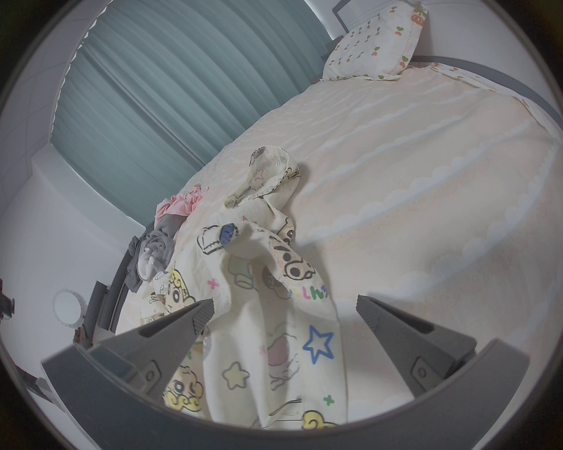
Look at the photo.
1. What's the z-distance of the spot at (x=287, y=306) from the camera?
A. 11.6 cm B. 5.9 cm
A
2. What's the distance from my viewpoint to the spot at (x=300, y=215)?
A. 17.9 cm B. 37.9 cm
A
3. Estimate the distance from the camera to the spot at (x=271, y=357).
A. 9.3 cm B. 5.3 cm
A
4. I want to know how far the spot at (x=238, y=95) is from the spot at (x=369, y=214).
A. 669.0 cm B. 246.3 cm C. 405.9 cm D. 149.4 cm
D
